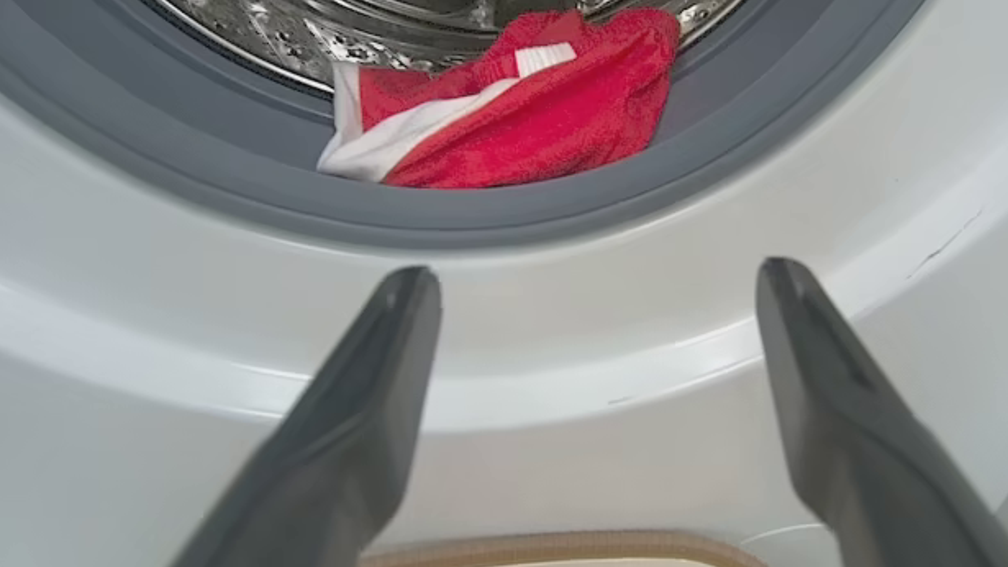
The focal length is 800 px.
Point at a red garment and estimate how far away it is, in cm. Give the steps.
Location: (538, 112)
Opposite edges: (334, 119), (668, 82)
Span in the image = sqrt((668 - 334)^2 + (119 - 82)^2) = 336 px
Real span ≈ 12.1 cm
Depth = focal length * real span / span in the image = 800 * 12.1 / 336 = 28.8 cm
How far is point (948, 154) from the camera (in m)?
0.287
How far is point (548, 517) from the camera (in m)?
0.366
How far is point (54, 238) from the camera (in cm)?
26.2
